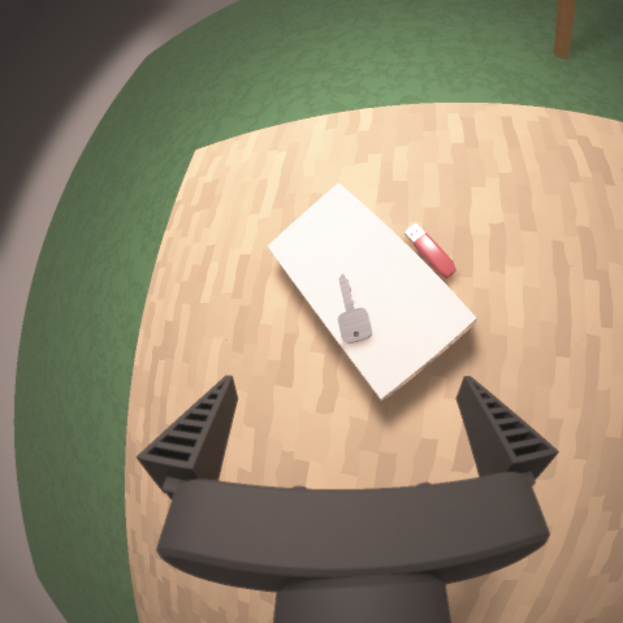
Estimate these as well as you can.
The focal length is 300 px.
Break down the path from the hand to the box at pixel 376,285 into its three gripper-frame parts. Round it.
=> You'd move 2 cm to the right, 1 cm up and 10 cm forward.
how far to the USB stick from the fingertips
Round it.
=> Roughly 13 cm.
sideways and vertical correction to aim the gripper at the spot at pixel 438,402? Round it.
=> Move 7 cm to the right and 6 cm down.
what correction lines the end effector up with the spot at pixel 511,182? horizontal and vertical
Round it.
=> Jog 14 cm to the right and 8 cm up.
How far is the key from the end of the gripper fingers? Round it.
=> About 8 cm straight-line.
